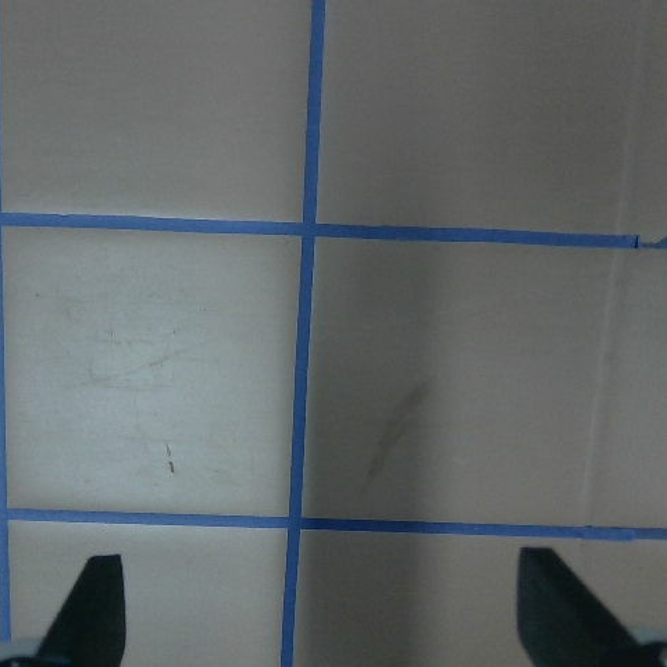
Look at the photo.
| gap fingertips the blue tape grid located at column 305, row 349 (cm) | 35.6 |
